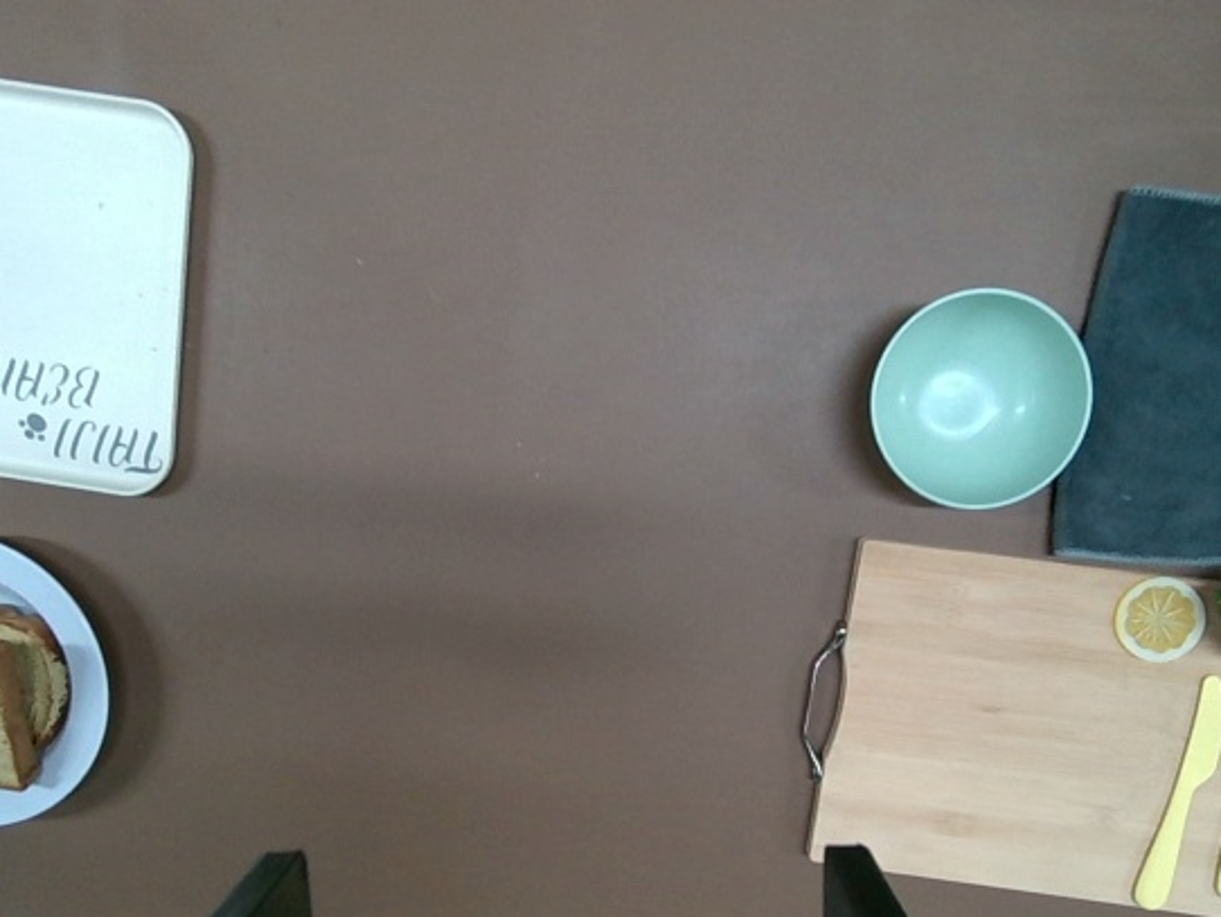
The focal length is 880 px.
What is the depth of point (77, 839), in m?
0.669
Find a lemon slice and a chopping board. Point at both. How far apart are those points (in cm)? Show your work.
Lemon slice: at (1159, 620), depth ~ 58.1 cm
Chopping board: at (1005, 753), depth ~ 60.3 cm
Difference in the image plane ~ 13.3 cm
Depth difference = 60.3 - 58.1 = 2.2 cm
Total distance = sqrt(difference in the image plane**2 + depth difference**2) = sqrt(13.3**2 + 2.2**2) = 13.5 cm
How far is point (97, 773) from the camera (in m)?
0.660
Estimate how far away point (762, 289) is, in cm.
57.8
